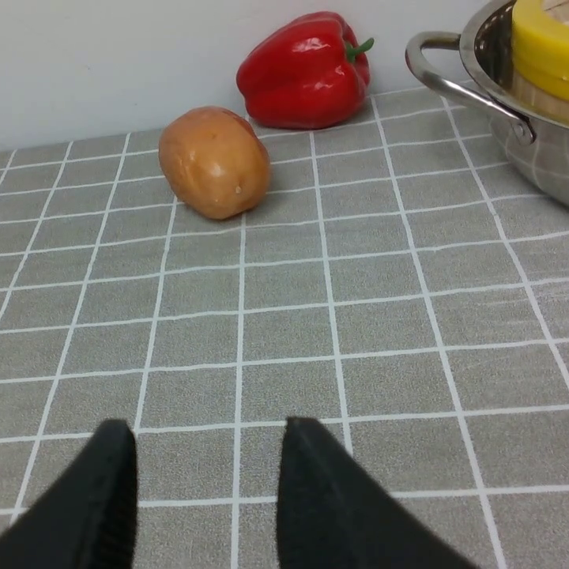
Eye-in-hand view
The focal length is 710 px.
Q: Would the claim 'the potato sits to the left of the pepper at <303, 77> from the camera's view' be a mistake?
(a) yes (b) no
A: b
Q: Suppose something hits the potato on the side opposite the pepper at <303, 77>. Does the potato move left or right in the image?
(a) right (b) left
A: a
